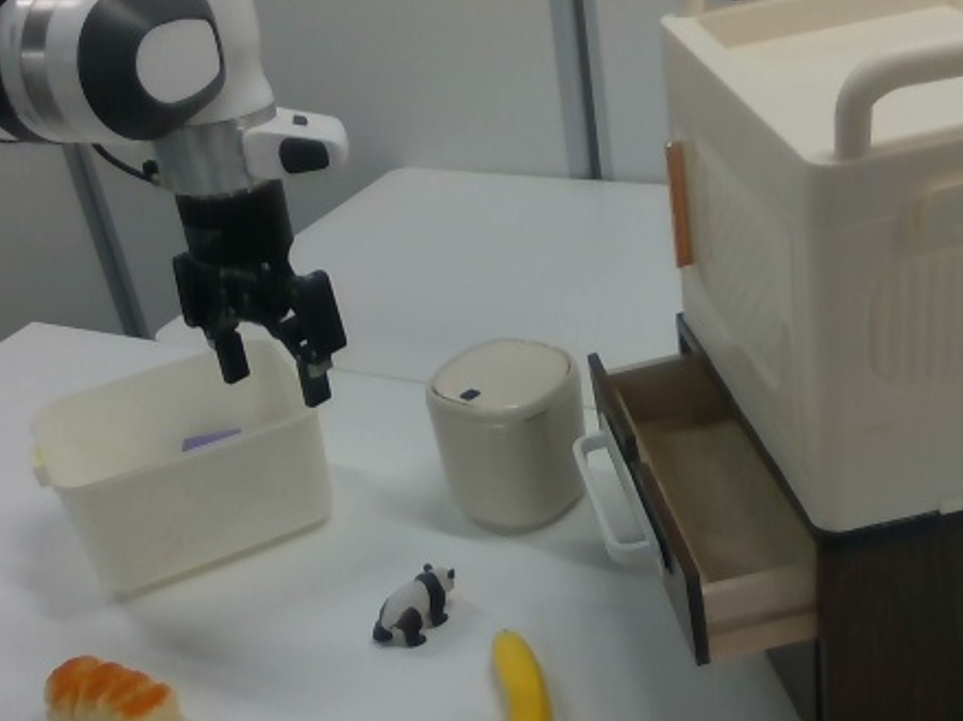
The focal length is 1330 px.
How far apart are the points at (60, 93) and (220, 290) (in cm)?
21.4
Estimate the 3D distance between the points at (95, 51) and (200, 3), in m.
0.09
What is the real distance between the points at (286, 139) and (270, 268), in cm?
9.4
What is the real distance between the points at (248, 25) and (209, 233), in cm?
14.2
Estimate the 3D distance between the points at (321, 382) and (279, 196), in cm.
13.7
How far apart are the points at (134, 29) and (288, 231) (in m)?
0.20
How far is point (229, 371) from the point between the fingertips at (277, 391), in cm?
4.6
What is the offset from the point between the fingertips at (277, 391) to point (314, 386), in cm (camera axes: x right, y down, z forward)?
3.6, 0.0, -4.3
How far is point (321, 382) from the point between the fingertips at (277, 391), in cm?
6.0
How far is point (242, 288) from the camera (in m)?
0.97
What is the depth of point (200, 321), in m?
1.03
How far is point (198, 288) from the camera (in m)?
1.01
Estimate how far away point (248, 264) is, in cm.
93.4
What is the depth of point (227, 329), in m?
1.03
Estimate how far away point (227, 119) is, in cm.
88.0
